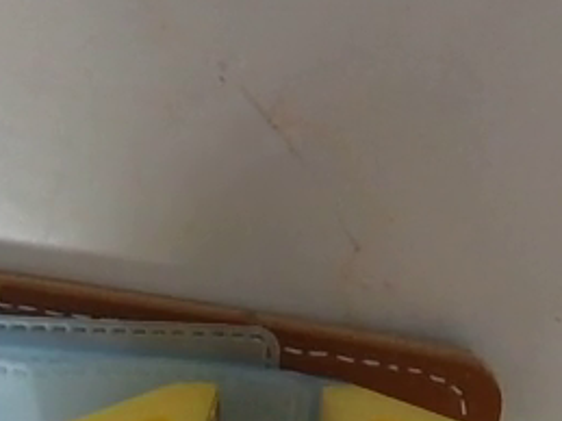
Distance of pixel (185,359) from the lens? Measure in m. 0.098 m
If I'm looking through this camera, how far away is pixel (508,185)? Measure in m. 0.095 m
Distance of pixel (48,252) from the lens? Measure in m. 0.097 m
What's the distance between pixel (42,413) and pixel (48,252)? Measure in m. 0.018 m
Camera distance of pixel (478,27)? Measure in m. 0.089 m
